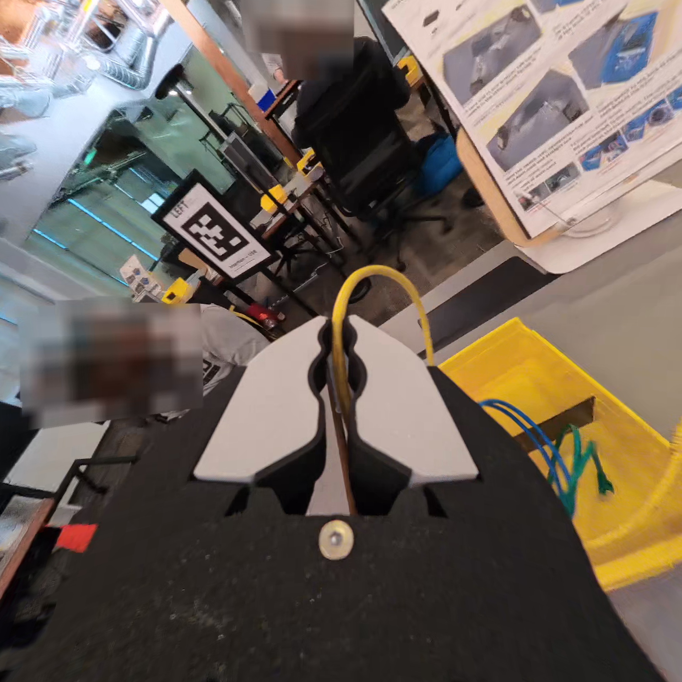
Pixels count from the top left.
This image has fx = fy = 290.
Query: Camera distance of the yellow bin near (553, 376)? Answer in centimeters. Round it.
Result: The depth is 44cm.
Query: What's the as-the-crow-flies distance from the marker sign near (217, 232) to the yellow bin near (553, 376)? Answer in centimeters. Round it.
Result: I get 91cm.
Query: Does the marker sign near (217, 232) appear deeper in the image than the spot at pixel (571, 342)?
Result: Yes
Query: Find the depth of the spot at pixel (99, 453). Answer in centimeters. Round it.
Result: 390cm.
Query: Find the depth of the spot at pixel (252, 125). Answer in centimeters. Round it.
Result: Depth: 443cm.
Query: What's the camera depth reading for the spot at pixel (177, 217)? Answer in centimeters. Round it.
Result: I'd say 85cm.
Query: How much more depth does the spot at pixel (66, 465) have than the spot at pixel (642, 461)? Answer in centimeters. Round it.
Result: Estimated 329cm.
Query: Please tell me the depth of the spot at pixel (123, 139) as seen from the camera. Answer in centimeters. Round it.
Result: It's about 486cm away.
